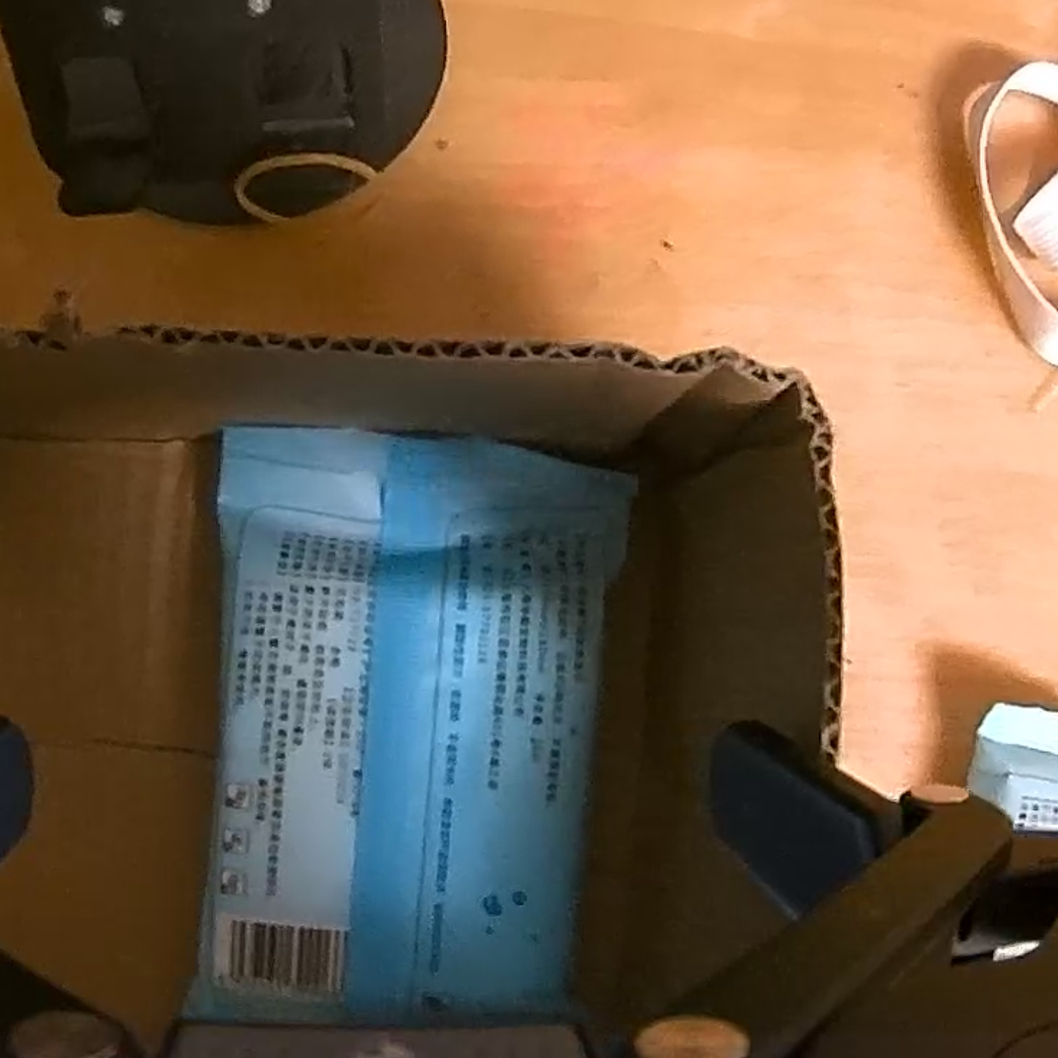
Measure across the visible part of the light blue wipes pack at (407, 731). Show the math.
True span: about 6.7 cm
Opposite edges: (223, 721), (593, 743)
Span in pixels = sqrt((593 - 223)^2 + (743 - 721)^2) = 371 px
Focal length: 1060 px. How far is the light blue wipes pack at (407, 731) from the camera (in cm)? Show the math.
Distance from the camera = focal length * true span / span in pixels = 1060 * 6.7 / 371 = 19.1 cm
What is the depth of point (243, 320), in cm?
21.6
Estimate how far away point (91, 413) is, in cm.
18.9
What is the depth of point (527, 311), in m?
0.216
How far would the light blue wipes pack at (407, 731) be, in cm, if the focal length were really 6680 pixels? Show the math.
Distance from the camera = focal length * true span / span in pixels = 6680 * 6.7 / 371 = 120.6 cm
